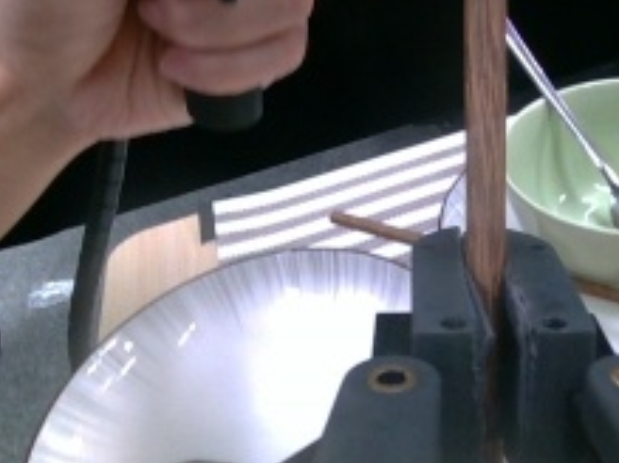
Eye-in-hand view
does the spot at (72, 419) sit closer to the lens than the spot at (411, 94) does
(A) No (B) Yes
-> B
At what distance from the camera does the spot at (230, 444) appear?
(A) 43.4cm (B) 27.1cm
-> B
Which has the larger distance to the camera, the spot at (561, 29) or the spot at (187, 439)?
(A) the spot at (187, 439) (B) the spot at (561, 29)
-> B
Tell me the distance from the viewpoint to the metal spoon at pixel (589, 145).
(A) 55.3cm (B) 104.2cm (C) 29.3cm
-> C
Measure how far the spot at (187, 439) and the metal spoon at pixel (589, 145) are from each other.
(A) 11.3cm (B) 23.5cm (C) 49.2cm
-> B
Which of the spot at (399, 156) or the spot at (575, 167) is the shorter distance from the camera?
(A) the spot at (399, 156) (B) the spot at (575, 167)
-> B
